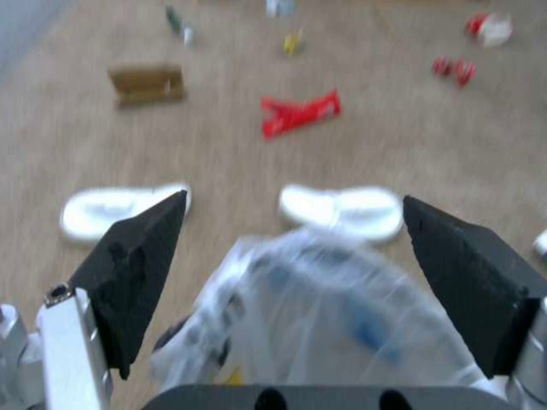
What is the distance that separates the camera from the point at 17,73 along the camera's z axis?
34.90 inches

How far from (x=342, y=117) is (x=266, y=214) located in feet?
1.152

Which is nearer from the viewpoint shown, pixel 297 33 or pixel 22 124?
pixel 22 124

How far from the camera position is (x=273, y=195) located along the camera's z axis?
0.643 metres

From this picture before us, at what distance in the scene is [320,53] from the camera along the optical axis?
0.984m

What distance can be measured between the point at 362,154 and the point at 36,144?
0.849m

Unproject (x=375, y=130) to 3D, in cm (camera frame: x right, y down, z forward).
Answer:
(28.6, -16.0, 77.1)

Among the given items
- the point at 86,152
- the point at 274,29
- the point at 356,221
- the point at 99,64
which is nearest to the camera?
the point at 356,221

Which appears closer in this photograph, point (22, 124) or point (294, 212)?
point (294, 212)

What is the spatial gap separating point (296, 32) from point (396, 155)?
0.583 meters

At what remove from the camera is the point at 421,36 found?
42.29 inches

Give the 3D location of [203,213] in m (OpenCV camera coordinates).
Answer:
(-0.153, 0.010, 0.614)

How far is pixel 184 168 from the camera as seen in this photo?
0.683 meters

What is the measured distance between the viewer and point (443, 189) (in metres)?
0.662

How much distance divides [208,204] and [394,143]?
1.652 ft

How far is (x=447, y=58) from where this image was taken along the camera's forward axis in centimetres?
98.3

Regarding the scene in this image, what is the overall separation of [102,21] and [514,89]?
150.0cm

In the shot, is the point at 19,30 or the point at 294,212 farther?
the point at 19,30

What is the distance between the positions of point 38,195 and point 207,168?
38.4 cm

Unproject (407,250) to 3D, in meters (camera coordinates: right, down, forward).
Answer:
(0.281, 0.068, 0.574)

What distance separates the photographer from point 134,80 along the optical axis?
31.56 inches

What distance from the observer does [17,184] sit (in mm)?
645

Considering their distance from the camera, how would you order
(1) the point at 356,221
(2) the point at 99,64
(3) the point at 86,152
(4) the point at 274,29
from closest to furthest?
(1) the point at 356,221, (3) the point at 86,152, (2) the point at 99,64, (4) the point at 274,29
